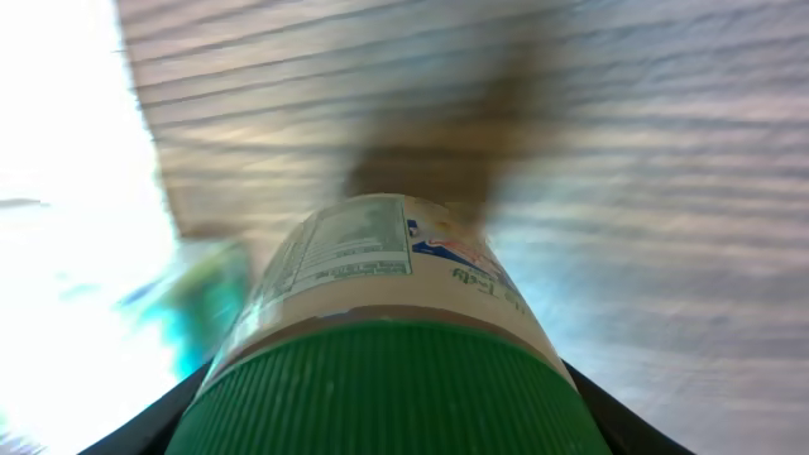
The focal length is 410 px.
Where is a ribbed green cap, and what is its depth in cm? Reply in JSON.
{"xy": [377, 387], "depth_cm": 5.6}
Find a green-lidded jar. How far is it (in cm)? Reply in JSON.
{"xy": [386, 358], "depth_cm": 6.0}
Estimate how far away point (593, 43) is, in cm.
11.2
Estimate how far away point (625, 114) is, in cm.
11.8
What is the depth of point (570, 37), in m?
0.112
